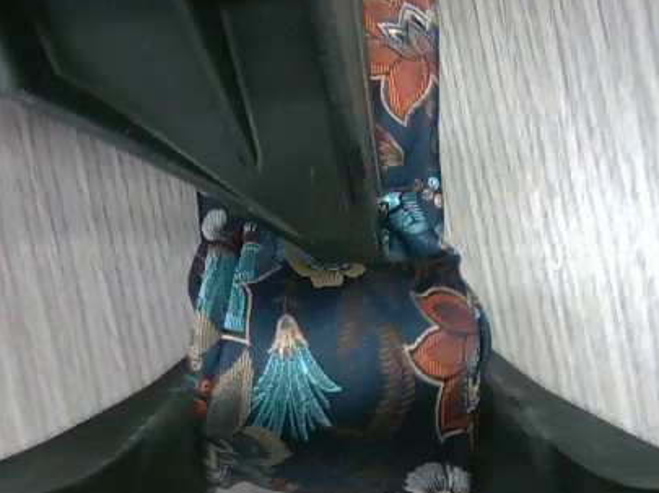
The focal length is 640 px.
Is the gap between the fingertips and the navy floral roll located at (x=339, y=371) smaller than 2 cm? no
